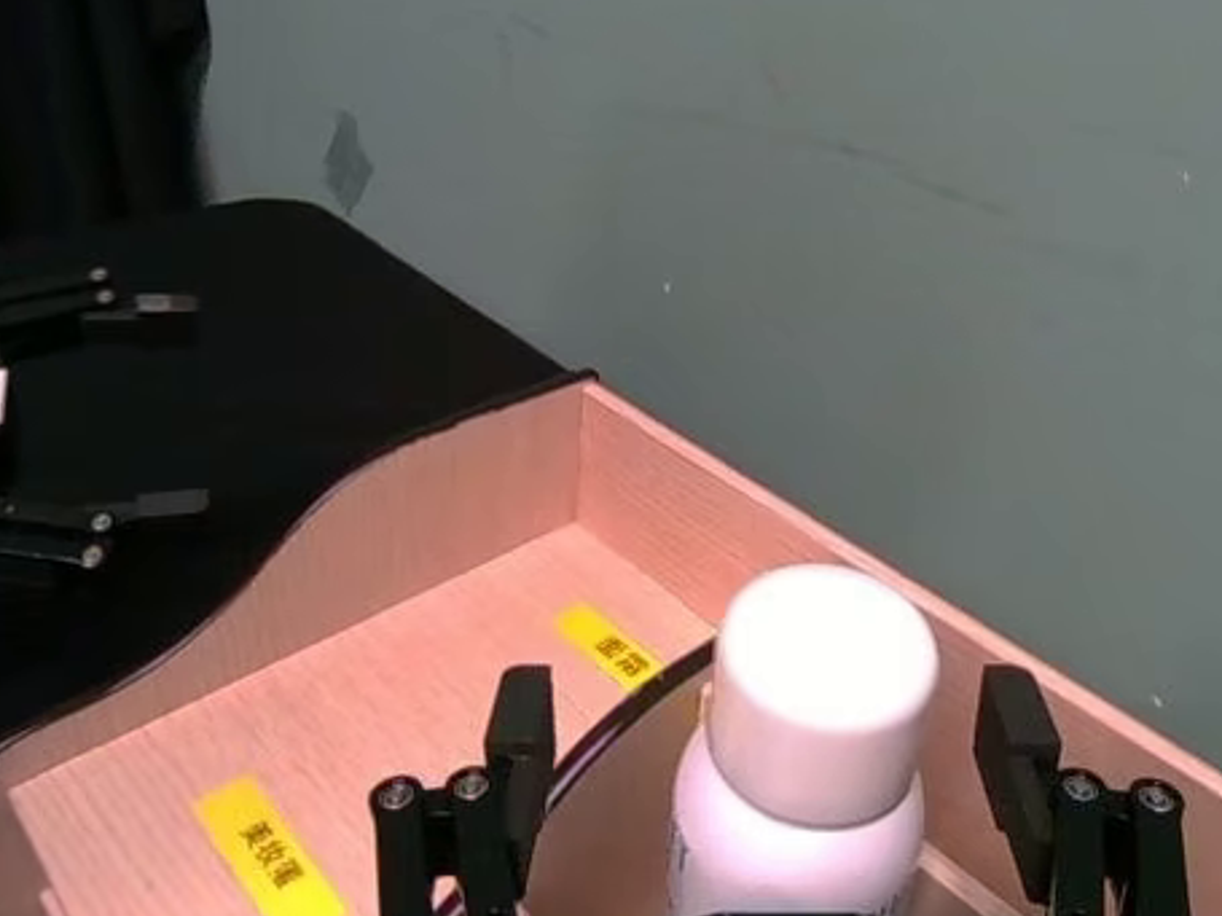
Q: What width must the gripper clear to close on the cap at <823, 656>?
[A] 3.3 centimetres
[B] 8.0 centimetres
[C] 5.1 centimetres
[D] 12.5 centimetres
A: [A] 3.3 centimetres
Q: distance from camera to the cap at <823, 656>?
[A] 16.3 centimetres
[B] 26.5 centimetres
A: [A] 16.3 centimetres
